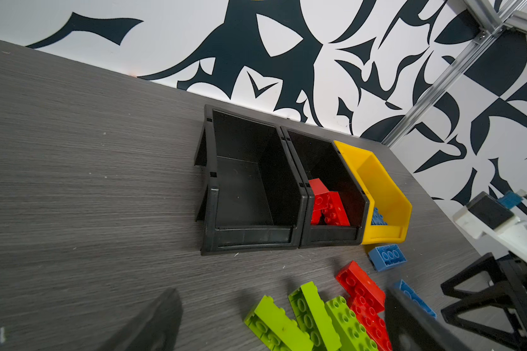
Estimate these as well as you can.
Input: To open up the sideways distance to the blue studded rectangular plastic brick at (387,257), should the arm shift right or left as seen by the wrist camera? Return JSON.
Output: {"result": "left"}
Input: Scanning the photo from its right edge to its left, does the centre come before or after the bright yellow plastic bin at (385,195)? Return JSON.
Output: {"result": "after"}
